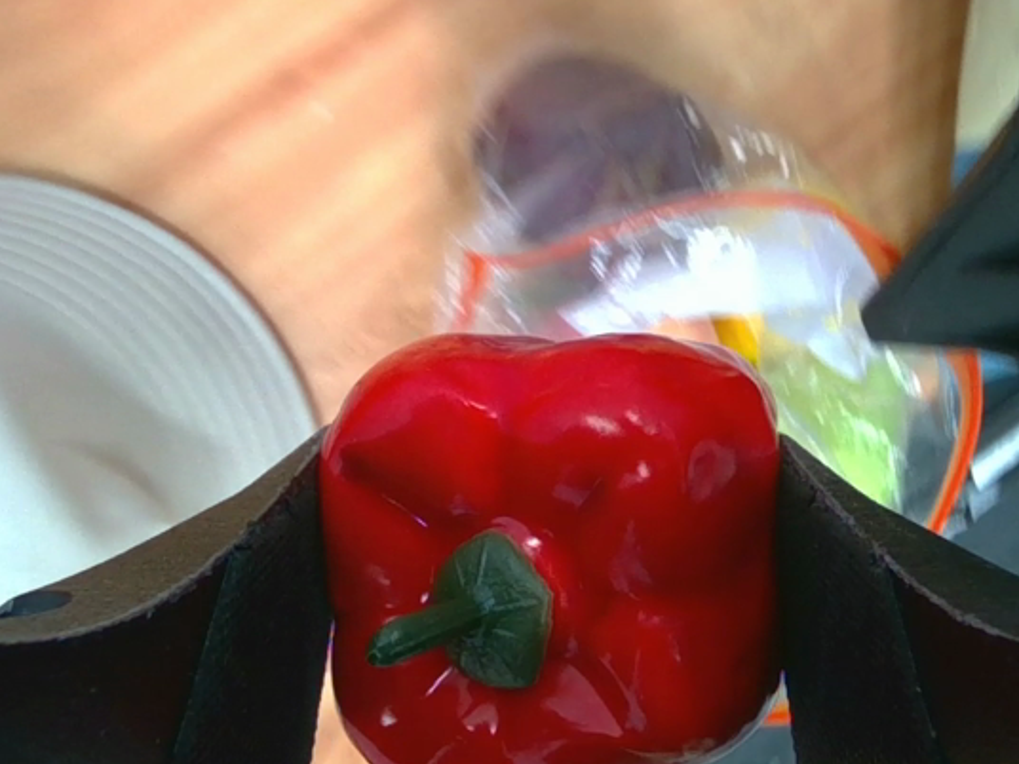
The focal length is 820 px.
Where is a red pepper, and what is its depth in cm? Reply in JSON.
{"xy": [546, 470], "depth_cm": 11.4}
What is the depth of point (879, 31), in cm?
34.5
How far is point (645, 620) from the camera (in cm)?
11.5
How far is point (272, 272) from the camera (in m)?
0.321
